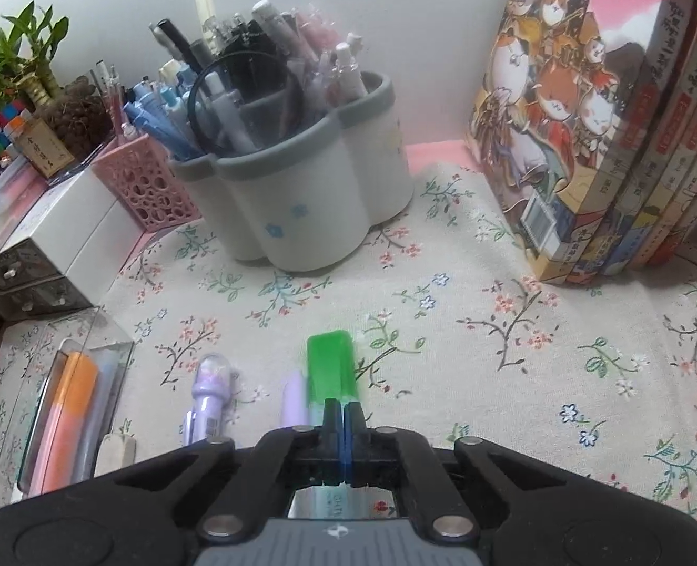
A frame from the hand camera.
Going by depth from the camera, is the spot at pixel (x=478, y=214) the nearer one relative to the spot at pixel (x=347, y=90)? No.
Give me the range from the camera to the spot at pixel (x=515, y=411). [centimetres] 15.7
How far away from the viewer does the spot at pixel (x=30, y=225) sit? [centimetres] 24.8
